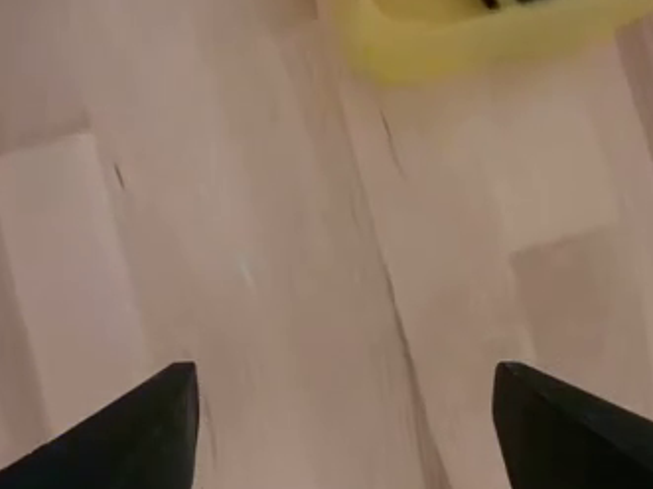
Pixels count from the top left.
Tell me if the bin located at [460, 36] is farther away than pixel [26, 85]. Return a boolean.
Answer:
false
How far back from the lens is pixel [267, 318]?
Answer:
235 millimetres
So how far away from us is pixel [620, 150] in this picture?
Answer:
256 millimetres
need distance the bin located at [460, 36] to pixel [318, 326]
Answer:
110 millimetres
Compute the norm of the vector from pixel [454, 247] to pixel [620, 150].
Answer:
77 millimetres
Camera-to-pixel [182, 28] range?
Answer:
242 millimetres
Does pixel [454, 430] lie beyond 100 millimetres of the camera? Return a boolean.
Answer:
true
